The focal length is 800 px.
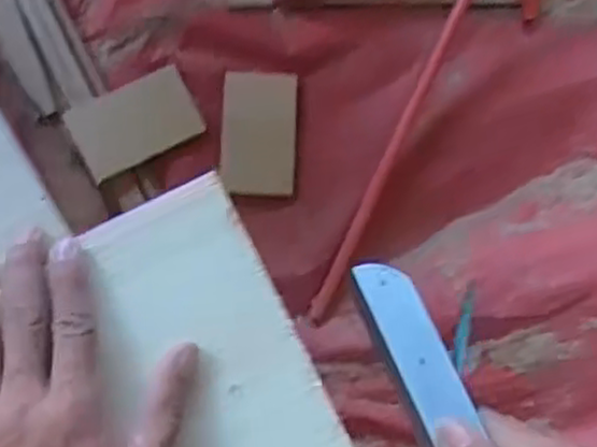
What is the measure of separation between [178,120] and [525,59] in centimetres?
54.9

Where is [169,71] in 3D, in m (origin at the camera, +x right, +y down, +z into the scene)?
(-0.198, -0.234, 1.224)

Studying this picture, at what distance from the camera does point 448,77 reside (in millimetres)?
1190

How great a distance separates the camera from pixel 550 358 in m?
1.266

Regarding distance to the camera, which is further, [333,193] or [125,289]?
[333,193]

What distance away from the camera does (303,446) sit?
0.457 metres

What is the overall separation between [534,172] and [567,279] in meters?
0.175

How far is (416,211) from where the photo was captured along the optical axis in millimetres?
1221

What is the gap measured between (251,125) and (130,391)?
0.825 m

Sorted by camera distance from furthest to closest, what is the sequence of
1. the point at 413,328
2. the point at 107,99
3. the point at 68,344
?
the point at 107,99 → the point at 413,328 → the point at 68,344

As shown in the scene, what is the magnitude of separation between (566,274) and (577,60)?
0.336 metres

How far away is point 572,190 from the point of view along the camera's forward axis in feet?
4.174

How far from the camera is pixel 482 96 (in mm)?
1232

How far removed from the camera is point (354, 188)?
4.015 ft

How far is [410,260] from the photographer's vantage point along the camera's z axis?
4.029 feet

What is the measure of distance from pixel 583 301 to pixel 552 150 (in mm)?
240

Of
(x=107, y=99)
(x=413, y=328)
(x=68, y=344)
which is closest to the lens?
(x=68, y=344)

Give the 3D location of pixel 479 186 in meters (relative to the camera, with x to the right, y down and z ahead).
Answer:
(0.276, -0.057, 1.242)

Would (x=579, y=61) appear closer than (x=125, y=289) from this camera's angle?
No

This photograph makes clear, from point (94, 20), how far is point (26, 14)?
10.1cm

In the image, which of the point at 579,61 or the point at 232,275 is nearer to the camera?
the point at 232,275

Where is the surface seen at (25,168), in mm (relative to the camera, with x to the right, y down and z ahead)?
(-162, -33, 469)

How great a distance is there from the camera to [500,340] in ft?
4.135
